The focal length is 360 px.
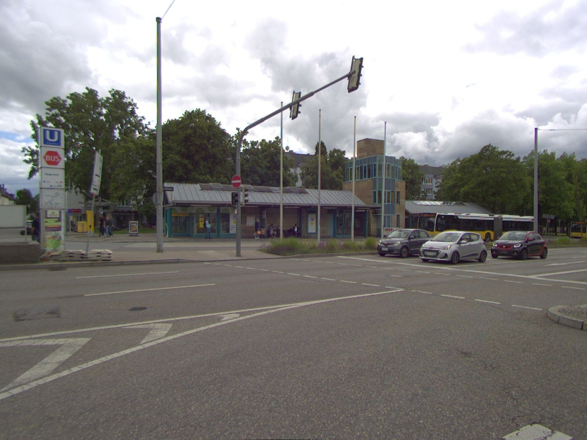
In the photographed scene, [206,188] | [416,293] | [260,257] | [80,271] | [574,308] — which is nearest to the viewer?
[574,308]

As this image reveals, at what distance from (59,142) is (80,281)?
783cm

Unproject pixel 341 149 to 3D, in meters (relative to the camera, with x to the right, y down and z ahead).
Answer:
(8.65, -12.22, 65.61)

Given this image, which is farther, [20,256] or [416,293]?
[20,256]

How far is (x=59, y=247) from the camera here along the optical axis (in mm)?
13713

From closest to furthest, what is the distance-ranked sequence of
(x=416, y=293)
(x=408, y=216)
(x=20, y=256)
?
(x=416, y=293), (x=20, y=256), (x=408, y=216)

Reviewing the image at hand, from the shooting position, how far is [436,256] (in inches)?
653

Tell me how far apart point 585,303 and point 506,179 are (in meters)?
52.0

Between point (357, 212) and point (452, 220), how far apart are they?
1152 centimetres

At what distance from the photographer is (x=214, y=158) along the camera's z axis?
183 feet

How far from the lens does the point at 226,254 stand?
53.9ft

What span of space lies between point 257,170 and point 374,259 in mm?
36995

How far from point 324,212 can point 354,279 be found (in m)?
26.4

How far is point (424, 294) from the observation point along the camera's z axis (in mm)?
7774

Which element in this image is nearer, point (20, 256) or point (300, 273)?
point (300, 273)

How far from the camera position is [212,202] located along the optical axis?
99.8 feet

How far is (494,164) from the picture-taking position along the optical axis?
5656 cm

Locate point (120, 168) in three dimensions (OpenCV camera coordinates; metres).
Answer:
(-23.99, -6.85, 49.36)

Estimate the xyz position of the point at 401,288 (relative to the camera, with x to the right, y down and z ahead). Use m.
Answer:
(2.49, 1.51, 8.41)

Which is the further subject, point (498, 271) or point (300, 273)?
point (498, 271)

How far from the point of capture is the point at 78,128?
50.1 meters

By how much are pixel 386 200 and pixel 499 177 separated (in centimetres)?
2108

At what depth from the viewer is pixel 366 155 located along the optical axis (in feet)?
136
